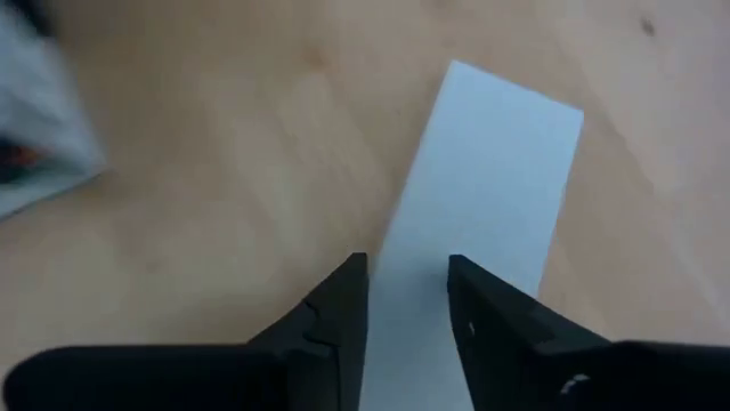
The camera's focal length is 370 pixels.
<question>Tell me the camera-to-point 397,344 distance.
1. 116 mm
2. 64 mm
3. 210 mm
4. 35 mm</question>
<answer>1</answer>
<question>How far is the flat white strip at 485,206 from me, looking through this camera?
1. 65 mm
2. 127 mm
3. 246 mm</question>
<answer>2</answer>
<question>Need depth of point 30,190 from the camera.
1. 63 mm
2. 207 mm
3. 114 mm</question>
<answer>3</answer>
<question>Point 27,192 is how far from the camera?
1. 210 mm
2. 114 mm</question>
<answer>2</answer>
